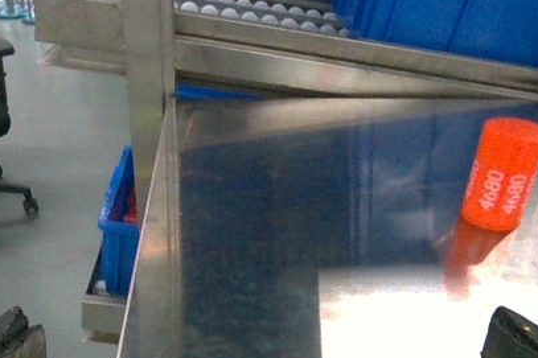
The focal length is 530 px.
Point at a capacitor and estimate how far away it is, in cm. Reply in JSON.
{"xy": [504, 173], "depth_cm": 41.7}
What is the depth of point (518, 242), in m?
0.429
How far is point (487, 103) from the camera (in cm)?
73.1
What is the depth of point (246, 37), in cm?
75.2
